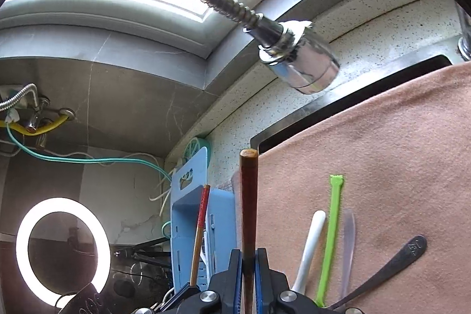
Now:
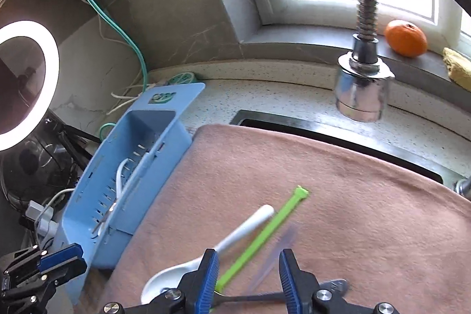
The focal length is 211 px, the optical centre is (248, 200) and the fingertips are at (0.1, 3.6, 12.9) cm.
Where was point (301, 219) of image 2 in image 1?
[351, 203]
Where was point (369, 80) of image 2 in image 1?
[295, 49]
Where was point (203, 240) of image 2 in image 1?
[288, 270]
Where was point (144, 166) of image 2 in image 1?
[210, 242]
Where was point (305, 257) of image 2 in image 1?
[374, 236]
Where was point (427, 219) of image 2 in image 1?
[459, 114]
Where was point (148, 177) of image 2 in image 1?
[219, 247]
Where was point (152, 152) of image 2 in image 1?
[208, 228]
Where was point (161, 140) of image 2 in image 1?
[207, 214]
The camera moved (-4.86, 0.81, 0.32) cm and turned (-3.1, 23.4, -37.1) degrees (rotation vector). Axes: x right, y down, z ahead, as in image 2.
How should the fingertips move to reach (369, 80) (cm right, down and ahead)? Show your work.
Same point in image 1: (295, 49)
Lens distortion: too large to triangulate
Depth by eye ≈ 11.8 cm
Right of the camera ≈ 8.9 cm
Down from the camera ≈ -8.8 cm
From the fingertips = (right, down, depth) - fingertips = (8.9, -8.8, 11.8) - (0.1, 3.6, 12.9) = (8.8, -12.4, -1.1) cm
Between the fingers? no
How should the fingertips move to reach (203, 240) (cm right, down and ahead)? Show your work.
Same point in image 1: (288, 270)
Lens distortion: small
Without the rotation = (288, 270) rotated by (3.1, -23.4, 37.1) degrees = (158, 243)
Parallax in x = 158 - 203 = -45 px
Pixels from centre = 158 - 248 = -90 px
Depth = (focal length * move right - pixels from centre * move ahead) / parallax = (211 * (-4.86) - (-90) * 0.32) / (-45) = (-1025.46 - (-28.8)) / (-45) = -996.66 / (-45) = 22.1 cm
Right of the camera ≈ -4.9 cm
Down from the camera ≈ 4.3 cm
From the fingertips = (right, down, depth) - fingertips = (-4.9, 4.3, 22.1) - (0.1, 3.6, 12.9) = (-5.0, 0.7, 9.2) cm
Between the fingers? no
